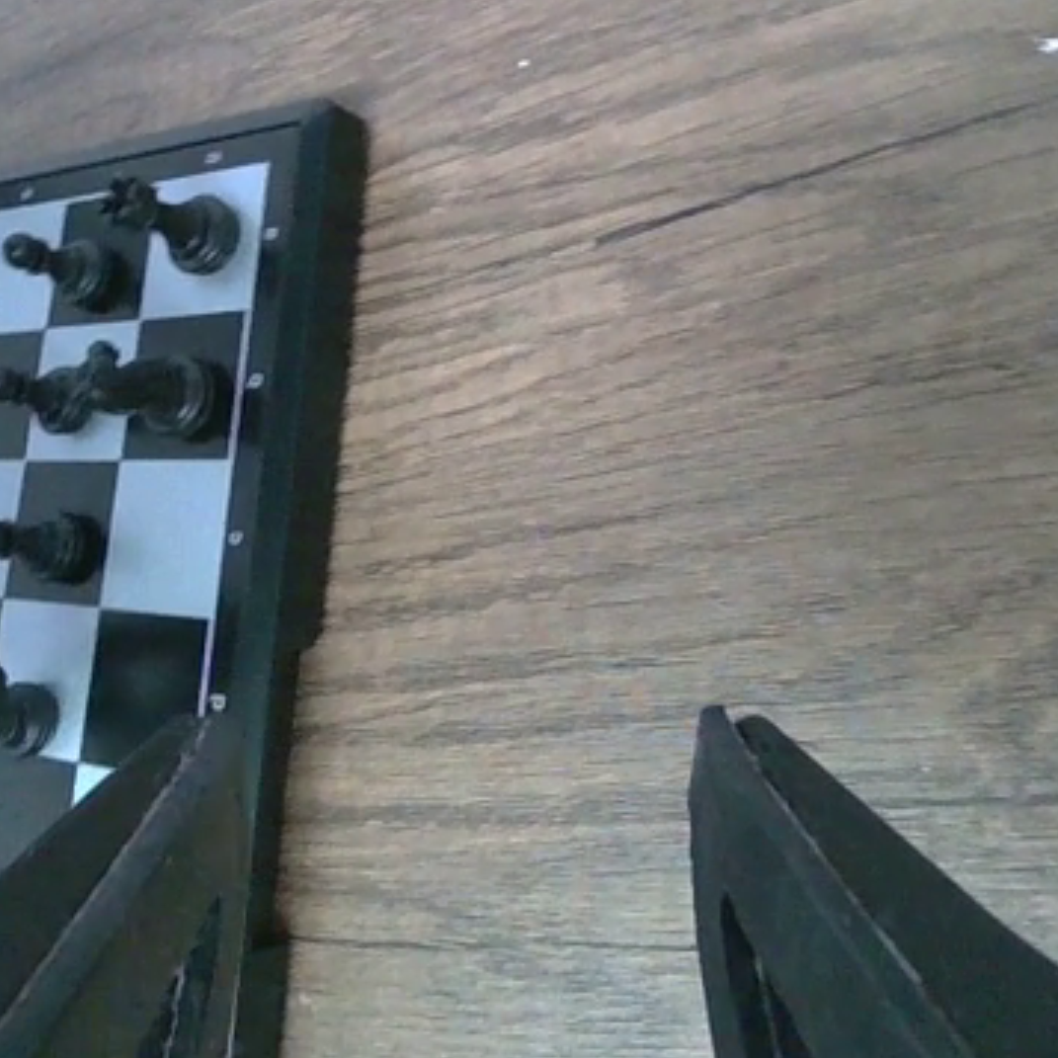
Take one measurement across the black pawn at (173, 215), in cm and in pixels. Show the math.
Physical span ≈ 2.7 cm
Edge pixels: (119, 178), (229, 254)
Span in the image = √((229 - 119)² + (254 - 178)²) = 134 px
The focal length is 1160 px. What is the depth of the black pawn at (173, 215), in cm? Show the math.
Distance from the camera = focal length · physical span / span in the image = 1160 · 2.7 / 134 = 23.4 cm
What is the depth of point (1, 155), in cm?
33.0
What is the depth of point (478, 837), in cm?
20.6
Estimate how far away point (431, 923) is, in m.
0.208
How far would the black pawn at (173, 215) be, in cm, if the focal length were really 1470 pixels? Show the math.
Distance from the camera = focal length · physical span / span in the image = 1470 · 2.7 / 134 = 29.6 cm
